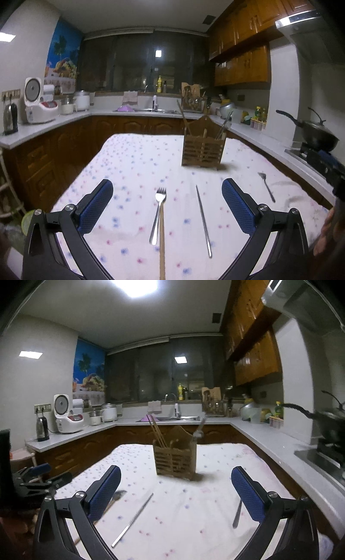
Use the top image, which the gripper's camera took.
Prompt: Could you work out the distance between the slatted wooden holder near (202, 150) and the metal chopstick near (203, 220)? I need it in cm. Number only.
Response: 25.1

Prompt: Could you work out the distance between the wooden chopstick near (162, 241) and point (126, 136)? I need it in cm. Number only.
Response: 61.2

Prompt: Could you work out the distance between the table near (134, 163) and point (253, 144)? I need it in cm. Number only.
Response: 72.4

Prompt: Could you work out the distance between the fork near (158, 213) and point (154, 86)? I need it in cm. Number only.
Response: 201.7

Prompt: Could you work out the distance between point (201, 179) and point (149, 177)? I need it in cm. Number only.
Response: 16.1

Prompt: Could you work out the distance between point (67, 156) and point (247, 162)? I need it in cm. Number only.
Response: 134.9

